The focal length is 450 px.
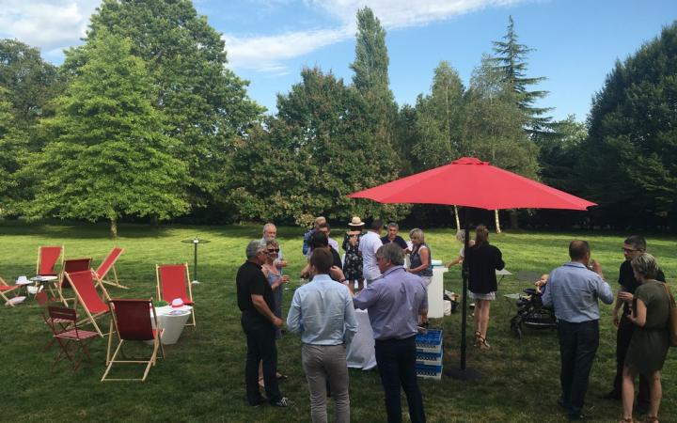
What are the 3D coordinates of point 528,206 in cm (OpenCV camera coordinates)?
(187, -5, 447)

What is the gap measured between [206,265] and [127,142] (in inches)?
540

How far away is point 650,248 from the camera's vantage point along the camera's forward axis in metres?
20.9

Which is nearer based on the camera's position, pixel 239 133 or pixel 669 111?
pixel 669 111

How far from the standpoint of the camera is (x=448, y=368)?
611 cm

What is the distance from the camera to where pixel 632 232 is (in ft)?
105

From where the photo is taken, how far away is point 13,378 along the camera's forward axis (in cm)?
576

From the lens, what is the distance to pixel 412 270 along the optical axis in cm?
709

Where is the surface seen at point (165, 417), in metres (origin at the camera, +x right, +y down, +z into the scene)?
(-1.82, 2.16, 4.77)

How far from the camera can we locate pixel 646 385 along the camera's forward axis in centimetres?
489

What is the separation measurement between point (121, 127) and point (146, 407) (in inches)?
939

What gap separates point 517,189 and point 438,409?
2.54m

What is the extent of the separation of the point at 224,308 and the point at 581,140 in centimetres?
3730

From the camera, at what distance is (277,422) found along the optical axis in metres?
4.66

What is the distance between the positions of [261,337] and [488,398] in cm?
271

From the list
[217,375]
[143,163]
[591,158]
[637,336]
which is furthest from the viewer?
[591,158]

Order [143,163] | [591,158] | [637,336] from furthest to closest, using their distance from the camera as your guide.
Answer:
[591,158]
[143,163]
[637,336]

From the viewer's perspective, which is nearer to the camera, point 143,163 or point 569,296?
point 569,296

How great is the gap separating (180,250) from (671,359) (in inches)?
695

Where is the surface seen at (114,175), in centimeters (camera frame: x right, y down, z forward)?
(-1234, -199, 2503)

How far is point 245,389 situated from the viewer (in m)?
5.52

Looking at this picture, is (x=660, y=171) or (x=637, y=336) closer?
(x=637, y=336)

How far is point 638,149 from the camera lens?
29297 mm
